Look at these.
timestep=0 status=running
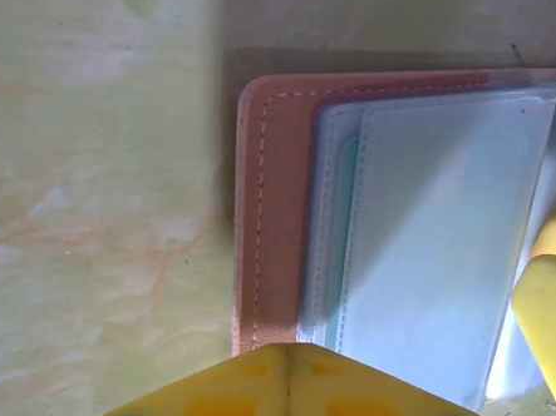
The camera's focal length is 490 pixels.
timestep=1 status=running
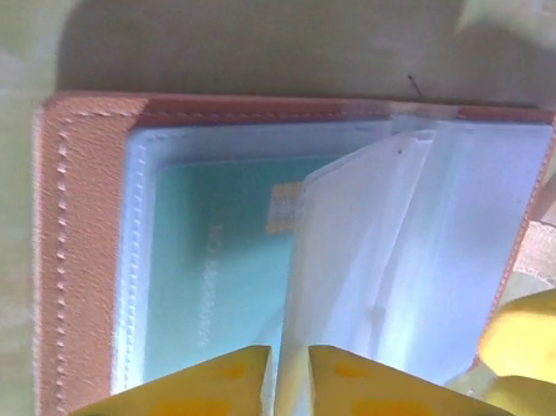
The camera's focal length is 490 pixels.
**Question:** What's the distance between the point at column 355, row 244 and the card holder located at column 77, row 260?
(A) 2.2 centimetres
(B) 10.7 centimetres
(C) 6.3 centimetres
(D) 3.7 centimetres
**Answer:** C

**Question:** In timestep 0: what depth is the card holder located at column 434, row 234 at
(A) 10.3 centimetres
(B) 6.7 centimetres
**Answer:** A

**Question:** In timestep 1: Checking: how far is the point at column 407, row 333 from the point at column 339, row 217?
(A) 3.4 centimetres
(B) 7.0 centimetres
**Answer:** B

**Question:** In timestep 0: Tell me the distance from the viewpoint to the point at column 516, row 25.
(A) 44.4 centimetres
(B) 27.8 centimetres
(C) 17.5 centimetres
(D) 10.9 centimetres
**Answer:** D

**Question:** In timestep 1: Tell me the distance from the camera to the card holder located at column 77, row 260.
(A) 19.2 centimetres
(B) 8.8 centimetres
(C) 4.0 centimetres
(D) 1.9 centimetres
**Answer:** B

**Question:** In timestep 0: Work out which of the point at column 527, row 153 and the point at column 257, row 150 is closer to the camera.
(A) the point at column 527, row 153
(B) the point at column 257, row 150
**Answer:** B

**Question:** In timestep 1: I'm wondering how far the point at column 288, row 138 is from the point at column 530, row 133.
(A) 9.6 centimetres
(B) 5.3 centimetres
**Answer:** A

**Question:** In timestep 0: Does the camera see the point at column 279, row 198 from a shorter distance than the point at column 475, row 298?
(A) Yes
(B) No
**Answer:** A

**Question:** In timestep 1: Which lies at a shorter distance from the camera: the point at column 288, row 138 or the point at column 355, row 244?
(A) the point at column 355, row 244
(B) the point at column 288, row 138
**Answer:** B

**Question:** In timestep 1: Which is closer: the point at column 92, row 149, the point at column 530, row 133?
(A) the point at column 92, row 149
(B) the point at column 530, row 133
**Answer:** A

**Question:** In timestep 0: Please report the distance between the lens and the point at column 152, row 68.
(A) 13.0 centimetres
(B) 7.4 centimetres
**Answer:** B

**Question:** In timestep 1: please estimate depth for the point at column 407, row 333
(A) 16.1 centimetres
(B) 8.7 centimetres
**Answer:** A

